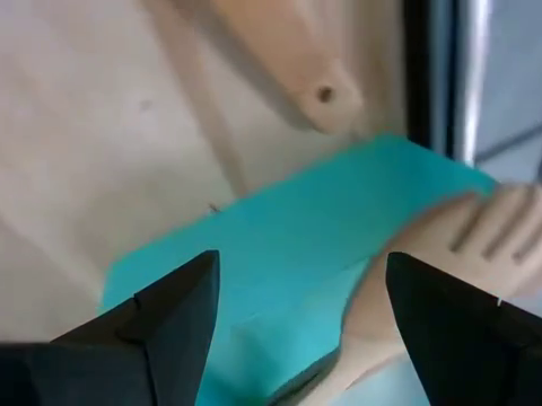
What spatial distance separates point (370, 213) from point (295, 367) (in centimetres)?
19.8

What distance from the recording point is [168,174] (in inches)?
6.38

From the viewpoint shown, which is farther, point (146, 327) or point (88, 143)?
point (88, 143)

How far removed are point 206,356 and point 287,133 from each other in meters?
0.110

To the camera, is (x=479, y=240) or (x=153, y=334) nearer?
(x=153, y=334)

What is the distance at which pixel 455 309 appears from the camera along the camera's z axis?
70 mm

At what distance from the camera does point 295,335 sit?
0.279 metres

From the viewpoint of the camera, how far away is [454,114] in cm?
17.9

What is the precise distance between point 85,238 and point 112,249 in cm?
1.4

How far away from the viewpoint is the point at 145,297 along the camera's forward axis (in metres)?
0.074

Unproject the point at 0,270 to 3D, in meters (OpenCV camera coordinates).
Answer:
(-0.121, 0.030, 0.160)

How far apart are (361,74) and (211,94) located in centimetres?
6.9

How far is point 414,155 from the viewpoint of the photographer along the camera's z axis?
7.15 inches

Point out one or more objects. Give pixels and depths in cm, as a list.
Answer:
- wooden fork (470,241): 15.4 cm

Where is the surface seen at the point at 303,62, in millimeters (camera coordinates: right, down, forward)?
(13, -57, 147)

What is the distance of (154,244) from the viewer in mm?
181

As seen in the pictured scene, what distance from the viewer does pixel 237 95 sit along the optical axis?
152mm
